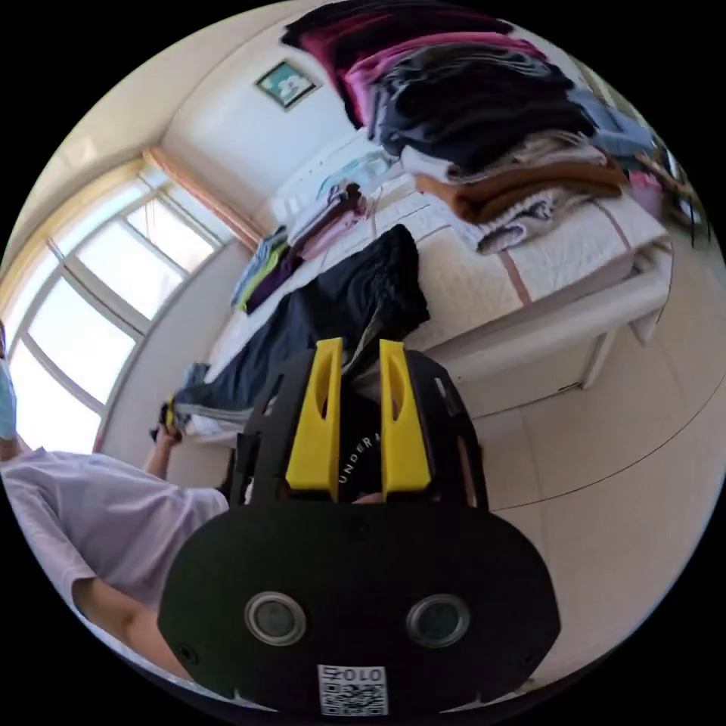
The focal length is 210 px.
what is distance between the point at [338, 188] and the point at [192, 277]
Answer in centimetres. Somewhere around 177.1 cm.
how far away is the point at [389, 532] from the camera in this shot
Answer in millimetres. It's about 44 mm away.
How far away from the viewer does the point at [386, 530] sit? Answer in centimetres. 4.4 cm.
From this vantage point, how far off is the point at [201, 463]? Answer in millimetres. 1348 mm or so.
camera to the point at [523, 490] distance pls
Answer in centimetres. I'd estimate 52.5 cm.
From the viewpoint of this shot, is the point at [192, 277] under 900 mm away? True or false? false
